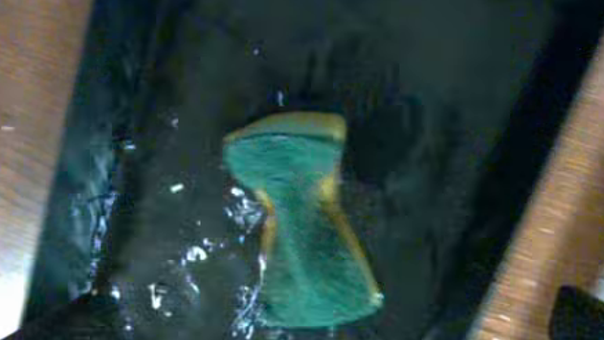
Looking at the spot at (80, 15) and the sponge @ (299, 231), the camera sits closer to the sponge @ (299, 231).
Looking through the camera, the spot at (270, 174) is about 18.9 cm away.
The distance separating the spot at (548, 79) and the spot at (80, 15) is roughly 22.0 cm.
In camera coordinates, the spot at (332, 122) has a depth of 18.7 cm.
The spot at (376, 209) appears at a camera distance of 21.8 cm.
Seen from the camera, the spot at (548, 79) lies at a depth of 18.2 cm.
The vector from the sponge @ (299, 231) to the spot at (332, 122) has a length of 4.9 cm.
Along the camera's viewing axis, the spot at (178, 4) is 21.3 cm out.
